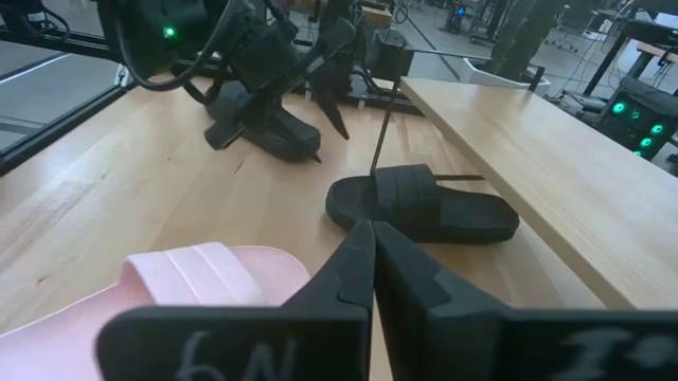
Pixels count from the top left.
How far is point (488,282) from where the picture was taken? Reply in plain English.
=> Its depth is about 37.7 centimetres.
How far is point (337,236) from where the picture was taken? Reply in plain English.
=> Its depth is about 39.4 centimetres.
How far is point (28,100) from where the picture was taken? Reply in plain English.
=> Its depth is about 206.4 centimetres.
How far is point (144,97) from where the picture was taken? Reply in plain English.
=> Its depth is about 58.3 centimetres.
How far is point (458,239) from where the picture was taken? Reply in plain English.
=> Its depth is about 41.0 centimetres.
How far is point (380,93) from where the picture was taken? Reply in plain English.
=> Its depth is about 71.5 centimetres.
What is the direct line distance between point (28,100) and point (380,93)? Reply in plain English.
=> The distance is about 238.6 centimetres.
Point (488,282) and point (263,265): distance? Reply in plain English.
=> About 24.3 centimetres.
